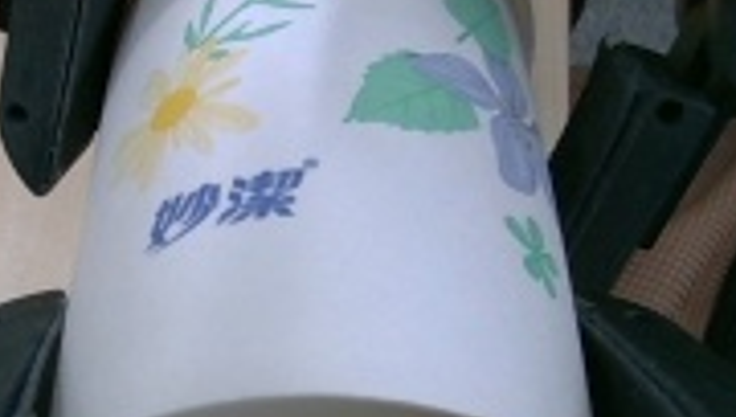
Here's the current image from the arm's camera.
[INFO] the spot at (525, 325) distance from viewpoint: 7 cm
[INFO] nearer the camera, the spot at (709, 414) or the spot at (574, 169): the spot at (709, 414)
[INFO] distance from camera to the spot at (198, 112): 8 cm
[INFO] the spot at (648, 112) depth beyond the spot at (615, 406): 3 cm
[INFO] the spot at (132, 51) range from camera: 10 cm
